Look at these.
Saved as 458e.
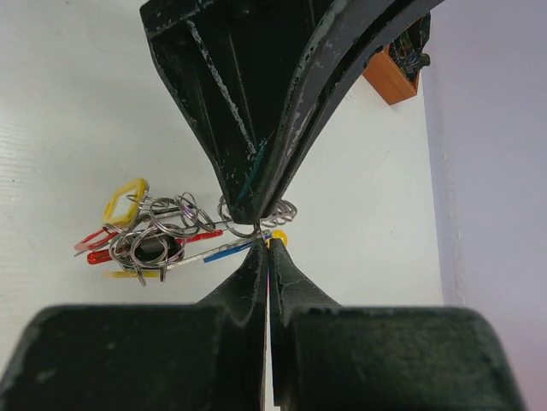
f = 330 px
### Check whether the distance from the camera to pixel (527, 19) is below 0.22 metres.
no

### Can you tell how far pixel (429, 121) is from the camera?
roughly 0.649 metres

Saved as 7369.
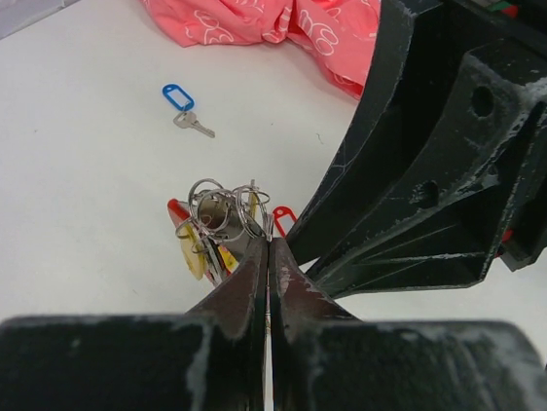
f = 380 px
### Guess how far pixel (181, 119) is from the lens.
roughly 0.437 metres

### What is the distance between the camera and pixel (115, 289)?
roughly 0.342 metres

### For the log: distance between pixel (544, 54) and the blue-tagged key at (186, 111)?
roughly 0.399 metres

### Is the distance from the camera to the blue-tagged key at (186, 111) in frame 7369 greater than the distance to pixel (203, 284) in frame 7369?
yes

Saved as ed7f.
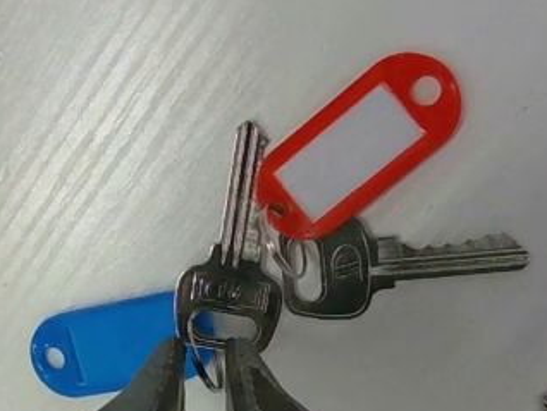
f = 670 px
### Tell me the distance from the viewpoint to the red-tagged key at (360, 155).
roughly 0.147 metres

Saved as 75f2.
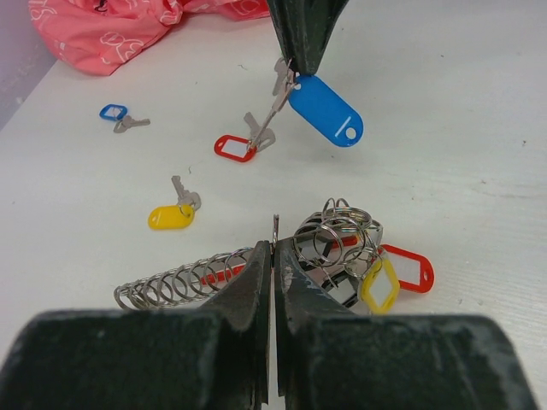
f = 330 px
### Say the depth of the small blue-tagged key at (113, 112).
roughly 0.408 metres

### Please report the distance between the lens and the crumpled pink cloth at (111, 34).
roughly 0.442 metres

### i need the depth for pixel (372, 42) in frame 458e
roughly 0.101 metres

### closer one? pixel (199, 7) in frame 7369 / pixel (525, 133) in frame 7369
pixel (525, 133) in frame 7369

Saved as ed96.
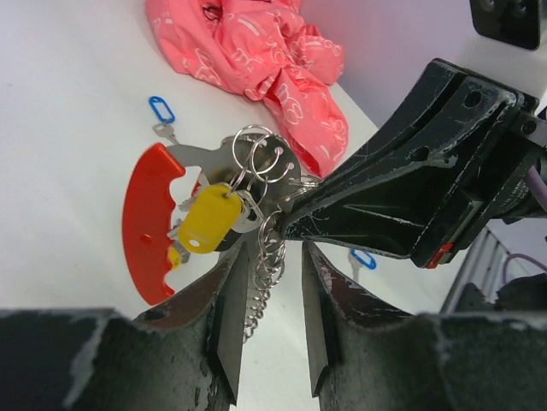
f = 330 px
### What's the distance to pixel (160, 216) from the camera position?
roughly 0.175 metres

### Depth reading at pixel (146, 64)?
roughly 0.475 metres

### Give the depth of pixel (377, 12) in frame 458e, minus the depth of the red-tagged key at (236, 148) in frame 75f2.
-0.221 metres

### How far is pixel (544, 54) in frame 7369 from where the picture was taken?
roughly 0.086 metres

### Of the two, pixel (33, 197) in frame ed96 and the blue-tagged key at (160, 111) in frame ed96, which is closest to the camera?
pixel (33, 197) in frame ed96

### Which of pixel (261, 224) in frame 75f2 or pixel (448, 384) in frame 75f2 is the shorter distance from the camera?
pixel (448, 384) in frame 75f2

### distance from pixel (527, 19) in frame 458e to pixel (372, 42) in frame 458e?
roughly 0.649 metres

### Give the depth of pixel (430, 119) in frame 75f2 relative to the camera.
roughly 0.255 metres

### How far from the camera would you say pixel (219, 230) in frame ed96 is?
roughly 0.167 metres

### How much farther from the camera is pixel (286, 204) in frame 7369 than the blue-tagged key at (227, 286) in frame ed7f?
0.245 metres

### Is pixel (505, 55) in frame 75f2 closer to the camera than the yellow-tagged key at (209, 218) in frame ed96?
no

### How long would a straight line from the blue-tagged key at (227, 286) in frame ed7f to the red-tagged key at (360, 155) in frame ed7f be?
roughly 0.042 metres

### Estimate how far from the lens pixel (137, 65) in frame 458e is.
roughly 0.284 metres

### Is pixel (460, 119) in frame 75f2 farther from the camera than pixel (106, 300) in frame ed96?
no

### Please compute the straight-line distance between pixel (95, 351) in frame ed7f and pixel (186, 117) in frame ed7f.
roughly 0.061 metres

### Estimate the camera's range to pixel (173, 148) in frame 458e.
roughly 0.295 metres

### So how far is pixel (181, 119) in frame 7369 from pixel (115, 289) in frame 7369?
roughly 0.202 metres

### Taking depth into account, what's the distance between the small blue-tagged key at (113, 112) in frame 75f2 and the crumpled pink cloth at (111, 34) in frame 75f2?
roughly 0.121 metres

